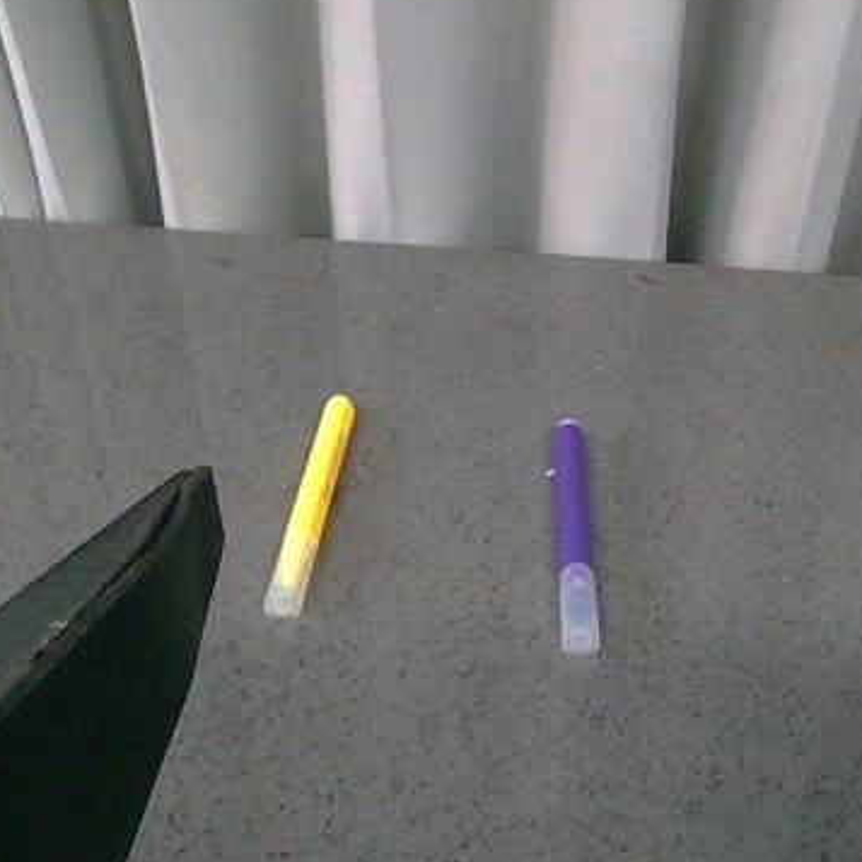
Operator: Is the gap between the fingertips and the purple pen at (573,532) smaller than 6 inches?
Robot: no
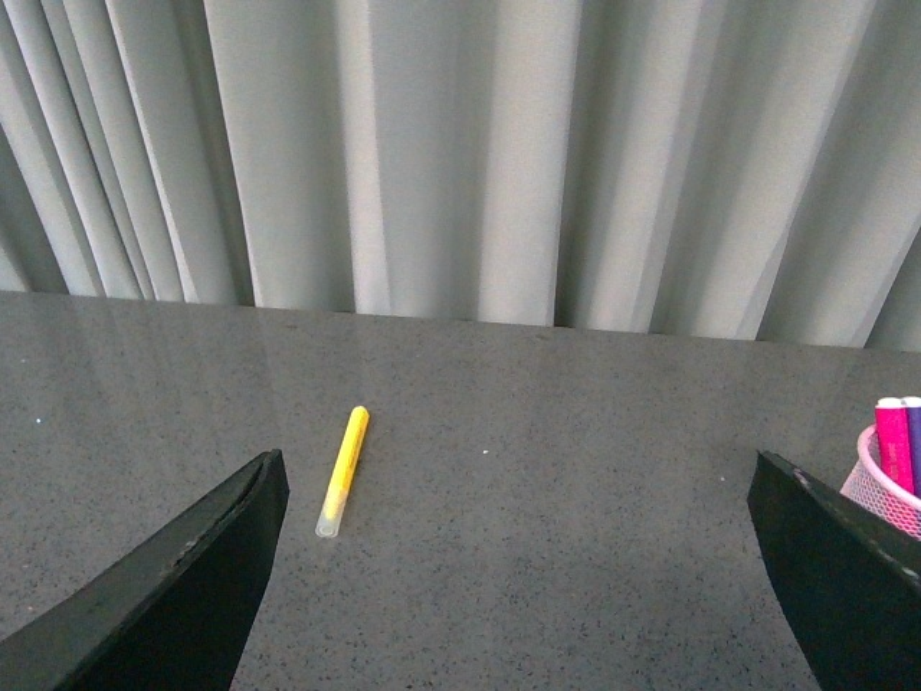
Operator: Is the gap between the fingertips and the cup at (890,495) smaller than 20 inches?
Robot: yes
